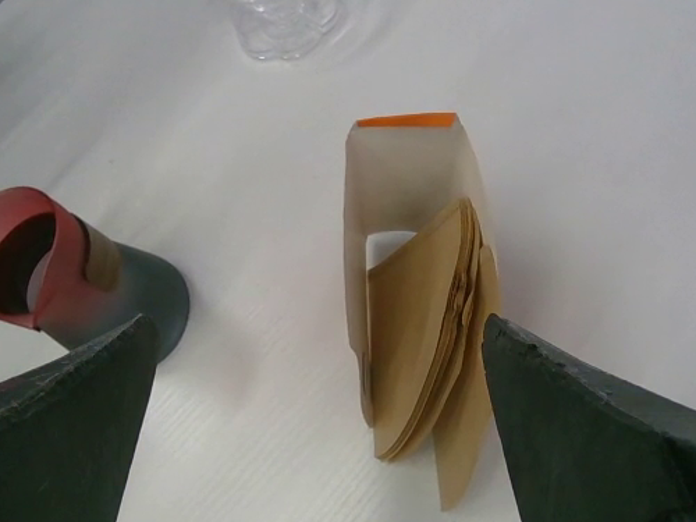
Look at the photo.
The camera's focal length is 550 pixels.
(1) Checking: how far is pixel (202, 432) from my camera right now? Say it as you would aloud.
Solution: Thirty-six centimetres
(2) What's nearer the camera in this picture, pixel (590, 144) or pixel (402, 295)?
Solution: Pixel (402, 295)
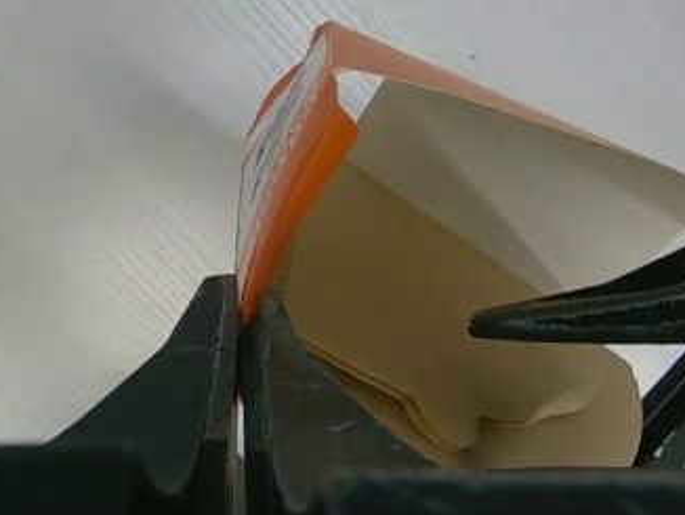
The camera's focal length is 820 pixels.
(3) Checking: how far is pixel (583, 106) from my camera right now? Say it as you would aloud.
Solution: Forty-one centimetres
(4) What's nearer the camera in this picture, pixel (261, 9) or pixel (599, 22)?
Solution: Pixel (261, 9)
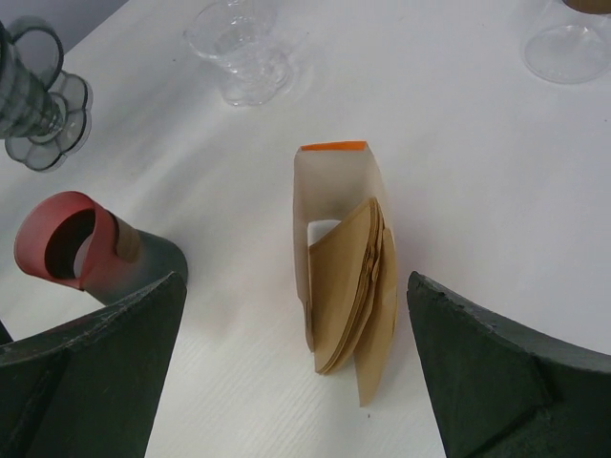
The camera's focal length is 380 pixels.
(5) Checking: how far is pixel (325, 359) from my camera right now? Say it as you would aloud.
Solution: Thirty-one centimetres
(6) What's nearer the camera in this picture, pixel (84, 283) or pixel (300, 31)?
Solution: Pixel (84, 283)
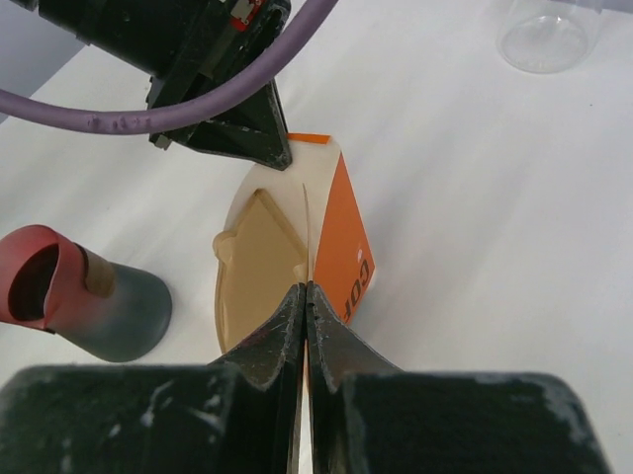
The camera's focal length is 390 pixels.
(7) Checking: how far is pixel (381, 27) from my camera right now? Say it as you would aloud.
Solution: Forty-nine centimetres
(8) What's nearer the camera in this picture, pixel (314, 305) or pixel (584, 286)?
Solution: Pixel (314, 305)
